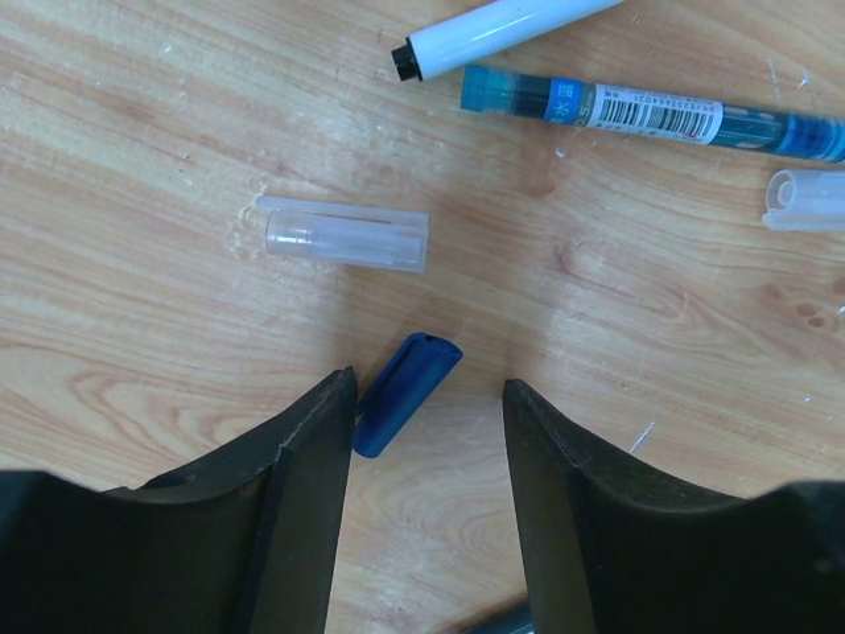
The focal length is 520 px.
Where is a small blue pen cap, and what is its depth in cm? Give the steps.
Position in the image: (420, 363)
Opposite edges: (379, 375), (418, 409)
Apparent size = √((418 - 379)² + (409 - 375)²) = 52 px
Physical size ≈ 1.5 cm
Distance = focal length · physical size / apparent size = 520 · 1.5 / 52 = 15.0 cm
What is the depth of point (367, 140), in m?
0.13
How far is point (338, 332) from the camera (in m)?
0.15
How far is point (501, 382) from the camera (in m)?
0.15
